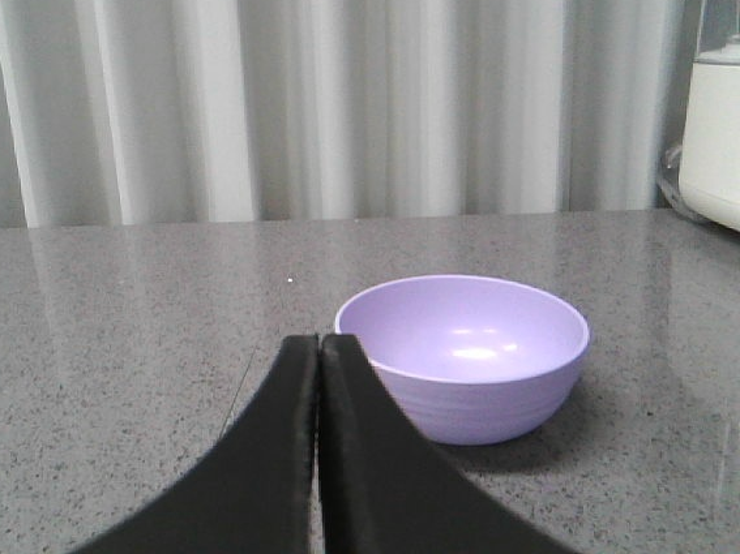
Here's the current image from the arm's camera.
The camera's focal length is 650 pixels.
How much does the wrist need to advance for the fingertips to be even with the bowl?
about 0.235 m
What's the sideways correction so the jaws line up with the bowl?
0.089 m right
